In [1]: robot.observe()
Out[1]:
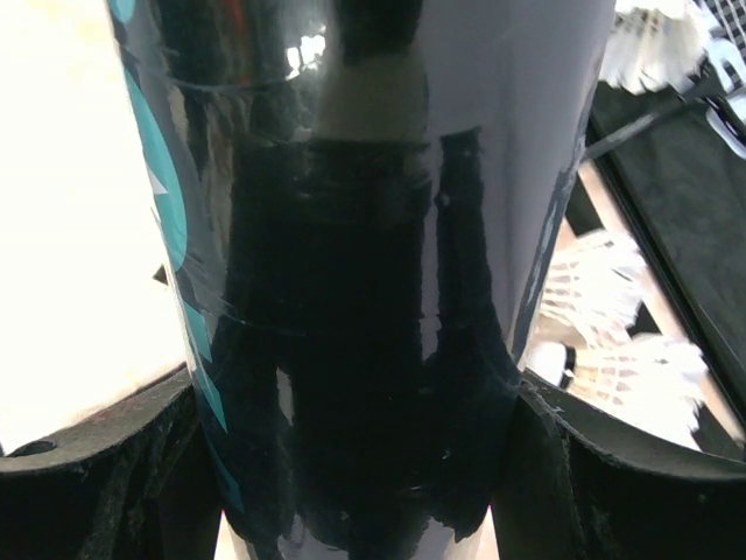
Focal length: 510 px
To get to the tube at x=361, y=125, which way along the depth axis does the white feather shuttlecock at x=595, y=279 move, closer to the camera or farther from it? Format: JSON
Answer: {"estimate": "closer"}
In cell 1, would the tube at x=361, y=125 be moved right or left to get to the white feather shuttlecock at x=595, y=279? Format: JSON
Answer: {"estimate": "right"}
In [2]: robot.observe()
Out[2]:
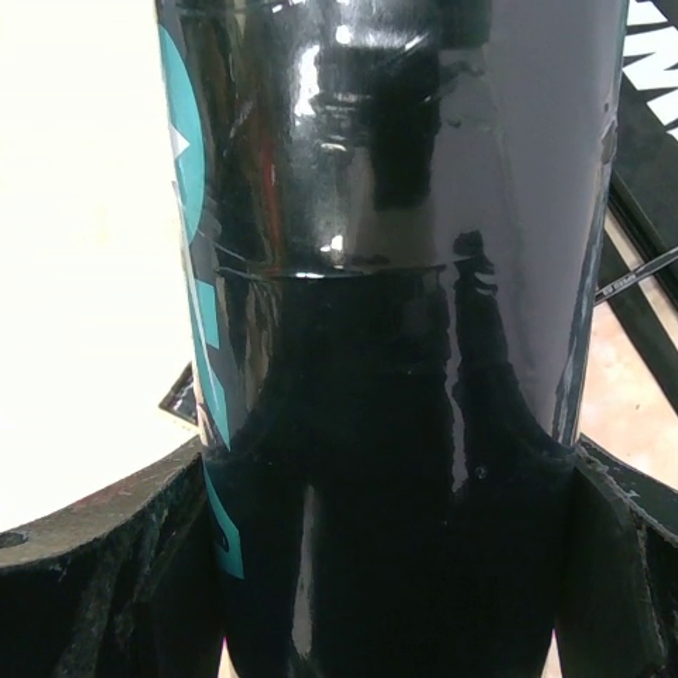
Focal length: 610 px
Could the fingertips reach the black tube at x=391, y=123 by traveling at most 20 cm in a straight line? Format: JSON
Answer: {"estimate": true}
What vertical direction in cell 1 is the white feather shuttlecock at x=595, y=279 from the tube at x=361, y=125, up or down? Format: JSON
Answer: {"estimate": "down"}
